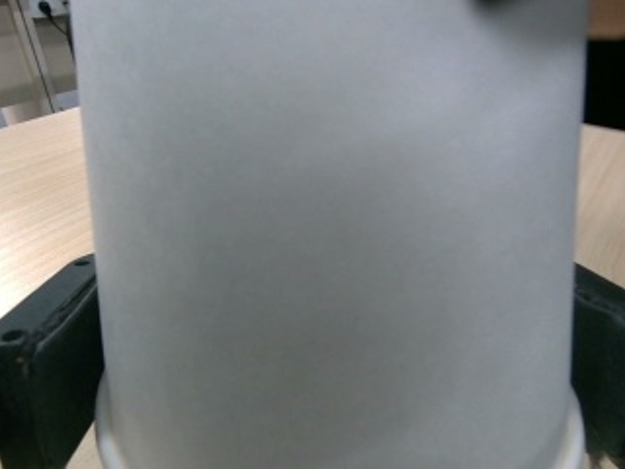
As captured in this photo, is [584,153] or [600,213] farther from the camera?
[584,153]

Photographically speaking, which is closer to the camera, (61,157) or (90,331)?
(90,331)

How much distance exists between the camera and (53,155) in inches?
14.26

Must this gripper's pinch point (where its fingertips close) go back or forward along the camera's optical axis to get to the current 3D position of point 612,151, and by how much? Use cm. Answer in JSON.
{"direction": "forward", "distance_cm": 25.2}

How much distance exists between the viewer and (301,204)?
0.047 m

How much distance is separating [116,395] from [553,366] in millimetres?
68

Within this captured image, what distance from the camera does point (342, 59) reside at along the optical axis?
0.044m

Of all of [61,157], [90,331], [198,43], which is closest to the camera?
[198,43]

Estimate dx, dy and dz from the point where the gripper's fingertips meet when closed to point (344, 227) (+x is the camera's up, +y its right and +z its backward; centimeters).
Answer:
(0.8, 0.3, 6.6)

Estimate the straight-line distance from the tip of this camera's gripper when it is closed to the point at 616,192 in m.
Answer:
0.293

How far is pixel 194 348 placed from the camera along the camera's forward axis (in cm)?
5.3

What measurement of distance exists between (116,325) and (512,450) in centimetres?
6.0

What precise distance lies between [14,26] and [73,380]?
1738 millimetres

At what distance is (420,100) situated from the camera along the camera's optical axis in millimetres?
46

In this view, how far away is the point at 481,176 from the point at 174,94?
3.6cm

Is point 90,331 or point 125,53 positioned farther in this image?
point 90,331

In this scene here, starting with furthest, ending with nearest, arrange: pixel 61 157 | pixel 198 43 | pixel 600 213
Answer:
1. pixel 61 157
2. pixel 600 213
3. pixel 198 43

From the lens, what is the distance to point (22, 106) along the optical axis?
57.14 inches

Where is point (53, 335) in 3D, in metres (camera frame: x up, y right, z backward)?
(-0.016, -0.040, -0.063)

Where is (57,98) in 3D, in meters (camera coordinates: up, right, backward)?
(0.516, -0.968, -1.530)

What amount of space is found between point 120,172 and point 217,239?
17 mm

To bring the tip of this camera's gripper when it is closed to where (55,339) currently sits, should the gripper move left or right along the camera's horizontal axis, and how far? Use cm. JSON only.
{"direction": "left", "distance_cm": 4.1}

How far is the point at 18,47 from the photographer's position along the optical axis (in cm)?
136.1

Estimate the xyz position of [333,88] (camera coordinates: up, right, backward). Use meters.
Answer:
(0.015, 0.002, -0.044)

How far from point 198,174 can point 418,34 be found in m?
0.028

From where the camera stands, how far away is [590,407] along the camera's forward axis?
0.074m

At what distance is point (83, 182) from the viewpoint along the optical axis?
1.048 ft
